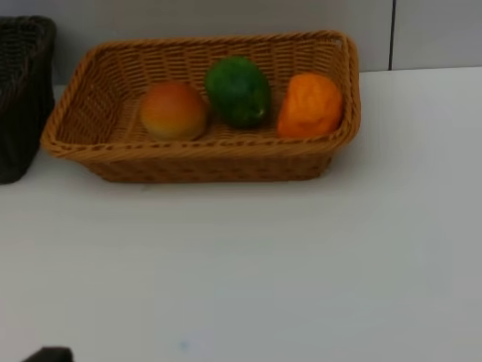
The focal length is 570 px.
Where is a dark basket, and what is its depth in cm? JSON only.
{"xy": [8, 101], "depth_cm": 54.9}
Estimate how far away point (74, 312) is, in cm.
48.5
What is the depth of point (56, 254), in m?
0.532
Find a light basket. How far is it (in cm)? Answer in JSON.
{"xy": [209, 163], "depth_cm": 54.9}
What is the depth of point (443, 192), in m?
0.552
